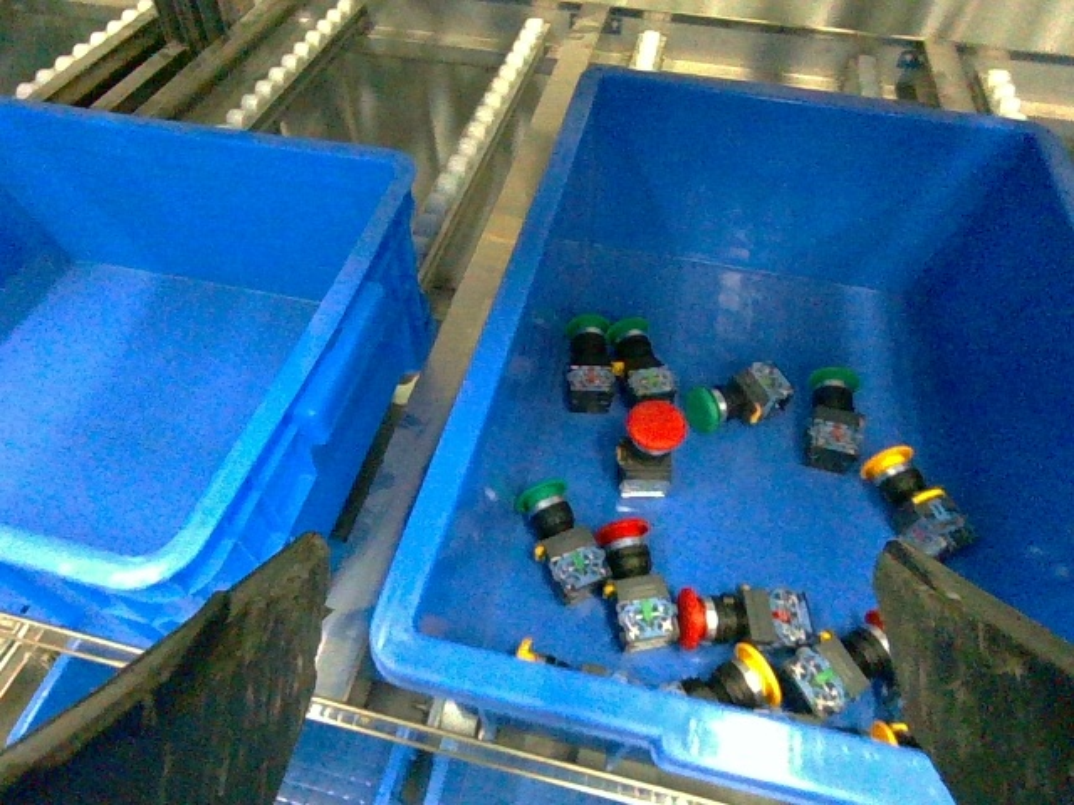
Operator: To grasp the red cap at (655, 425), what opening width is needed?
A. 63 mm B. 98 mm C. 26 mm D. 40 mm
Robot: D
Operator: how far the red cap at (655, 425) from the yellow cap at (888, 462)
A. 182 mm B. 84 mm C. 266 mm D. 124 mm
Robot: A
